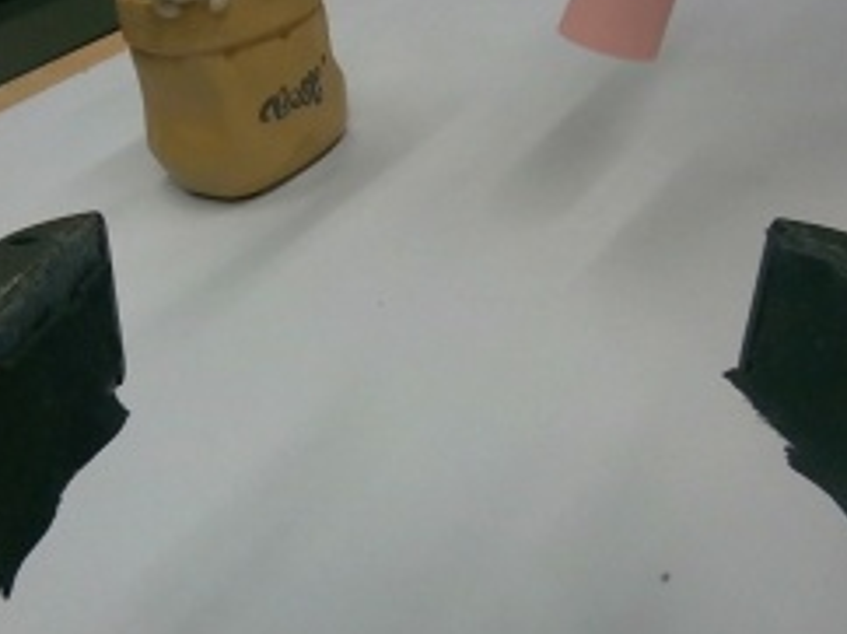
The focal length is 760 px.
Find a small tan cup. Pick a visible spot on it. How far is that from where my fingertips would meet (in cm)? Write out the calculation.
Where the fingertips would meet: at (445, 301), depth ≈ 11.2 cm
Small tan cup: at (236, 68), depth ≈ 27.0 cm
Ahead = object depth − fingertip depth = 27.0 − 11.2 = 15.8 cm
Right of the fingertips ≈ -6.0 cm
Down from the fingertips ≈ -8.0 cm
Straight-line distance = √(ahead² + right² + down²) = √(15.8² + (-6.0)² + (-8.0)²) = 18.7 cm
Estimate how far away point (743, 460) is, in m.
0.178
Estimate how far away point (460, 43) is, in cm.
38.8
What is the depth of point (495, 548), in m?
0.170
